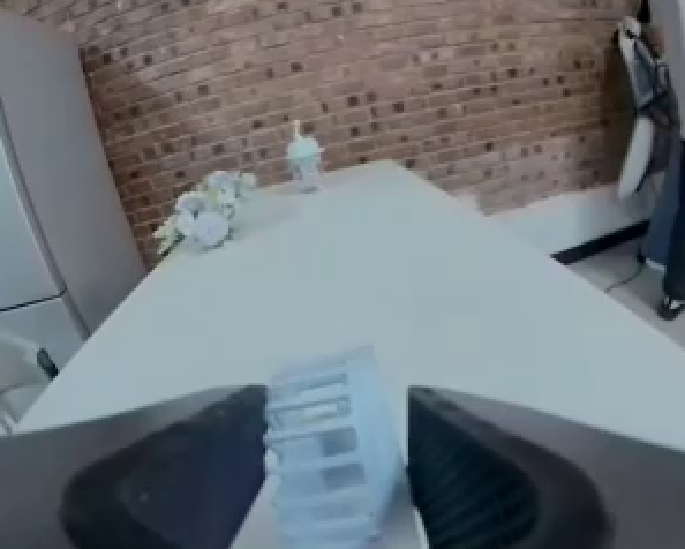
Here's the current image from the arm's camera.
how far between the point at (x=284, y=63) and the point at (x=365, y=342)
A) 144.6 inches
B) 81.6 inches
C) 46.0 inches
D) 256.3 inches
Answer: C) 46.0 inches
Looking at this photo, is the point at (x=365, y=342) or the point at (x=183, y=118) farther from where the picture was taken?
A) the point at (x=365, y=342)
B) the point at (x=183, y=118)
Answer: B) the point at (x=183, y=118)
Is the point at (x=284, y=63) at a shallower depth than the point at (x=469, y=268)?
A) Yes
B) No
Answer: B) No
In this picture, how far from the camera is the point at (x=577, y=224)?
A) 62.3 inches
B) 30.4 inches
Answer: A) 62.3 inches
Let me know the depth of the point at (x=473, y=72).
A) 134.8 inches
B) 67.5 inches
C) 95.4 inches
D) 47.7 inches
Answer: D) 47.7 inches
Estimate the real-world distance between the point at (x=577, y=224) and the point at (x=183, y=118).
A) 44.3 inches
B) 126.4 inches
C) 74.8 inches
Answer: C) 74.8 inches
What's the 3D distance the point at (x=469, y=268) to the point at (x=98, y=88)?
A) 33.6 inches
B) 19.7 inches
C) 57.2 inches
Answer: C) 57.2 inches
